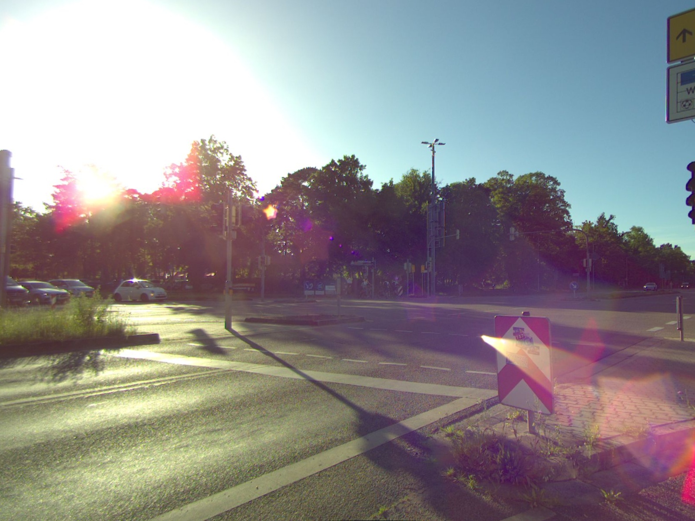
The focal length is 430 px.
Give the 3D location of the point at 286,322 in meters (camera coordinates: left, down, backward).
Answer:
(1.68, 1.67, -12.18)

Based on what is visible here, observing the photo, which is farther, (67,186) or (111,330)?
(67,186)

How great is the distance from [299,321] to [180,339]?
156 inches

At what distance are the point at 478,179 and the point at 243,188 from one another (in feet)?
114

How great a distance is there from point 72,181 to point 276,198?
35.7 m

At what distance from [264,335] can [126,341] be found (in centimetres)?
267

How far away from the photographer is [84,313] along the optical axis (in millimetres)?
8692

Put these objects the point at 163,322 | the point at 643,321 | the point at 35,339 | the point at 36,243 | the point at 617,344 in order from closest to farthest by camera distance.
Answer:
the point at 35,339 < the point at 617,344 < the point at 163,322 < the point at 643,321 < the point at 36,243

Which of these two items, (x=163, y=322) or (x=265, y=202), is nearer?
(x=163, y=322)

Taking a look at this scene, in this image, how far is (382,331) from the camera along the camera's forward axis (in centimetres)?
1019

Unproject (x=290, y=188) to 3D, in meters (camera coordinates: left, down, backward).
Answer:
(8.90, -11.01, -68.99)

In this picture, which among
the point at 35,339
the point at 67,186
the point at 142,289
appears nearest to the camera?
the point at 35,339

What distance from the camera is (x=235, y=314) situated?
49.5ft

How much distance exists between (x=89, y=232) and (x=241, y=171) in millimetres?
35495

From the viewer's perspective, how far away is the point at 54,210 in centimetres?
7442

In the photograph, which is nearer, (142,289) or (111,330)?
(111,330)

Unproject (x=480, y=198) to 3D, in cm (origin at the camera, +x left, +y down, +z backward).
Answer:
(-1999, -901, -6293)

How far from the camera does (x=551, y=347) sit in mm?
8286

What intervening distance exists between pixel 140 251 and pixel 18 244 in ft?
68.5

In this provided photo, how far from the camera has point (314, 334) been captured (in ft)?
32.0

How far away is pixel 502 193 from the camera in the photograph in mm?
68785

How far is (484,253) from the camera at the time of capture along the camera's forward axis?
66.1m

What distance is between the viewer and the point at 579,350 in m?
7.95
